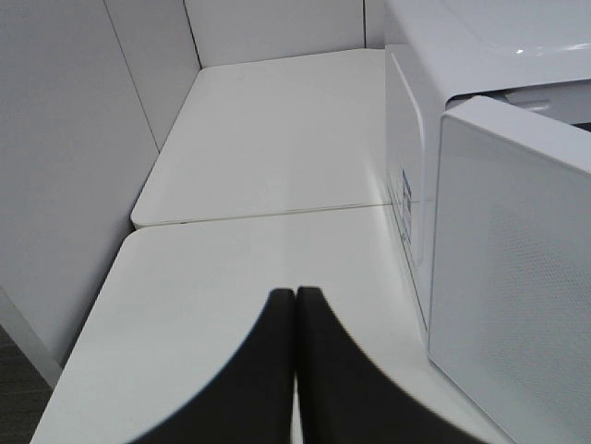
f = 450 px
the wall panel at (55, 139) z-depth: 20.8 inches
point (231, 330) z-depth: 19.4 inches
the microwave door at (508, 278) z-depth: 11.4 inches
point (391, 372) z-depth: 16.8 inches
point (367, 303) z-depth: 19.5 inches
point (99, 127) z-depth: 24.7 inches
